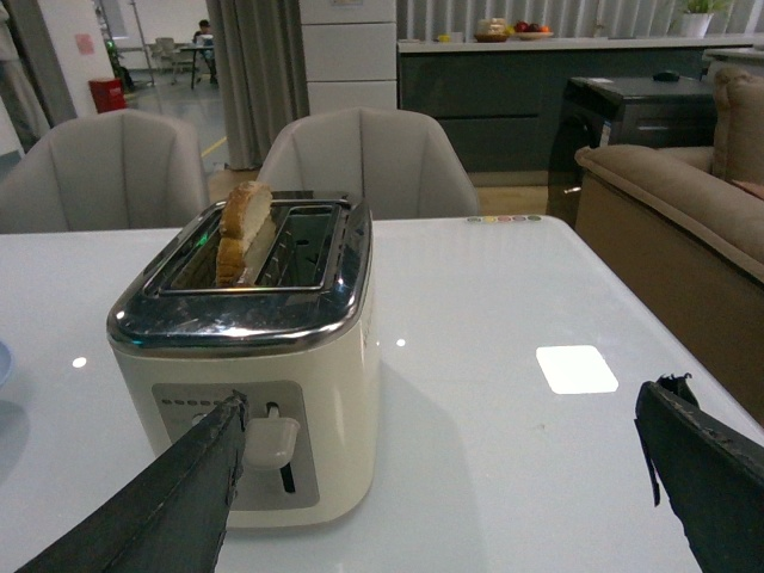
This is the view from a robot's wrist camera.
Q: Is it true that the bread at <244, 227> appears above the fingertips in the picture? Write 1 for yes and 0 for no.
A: 1.
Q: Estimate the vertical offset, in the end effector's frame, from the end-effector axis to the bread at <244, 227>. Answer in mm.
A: Down: 55 millimeters.
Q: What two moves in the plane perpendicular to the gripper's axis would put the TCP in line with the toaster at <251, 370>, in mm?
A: Left: 78 millimeters, then down: 92 millimeters.
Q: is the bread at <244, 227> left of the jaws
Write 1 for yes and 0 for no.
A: 1
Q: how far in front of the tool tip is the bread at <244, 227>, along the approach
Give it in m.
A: 0.229 meters.
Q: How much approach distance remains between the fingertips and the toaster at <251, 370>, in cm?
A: 12.0 centimeters.
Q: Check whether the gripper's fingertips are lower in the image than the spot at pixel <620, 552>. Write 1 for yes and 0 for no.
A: 0.
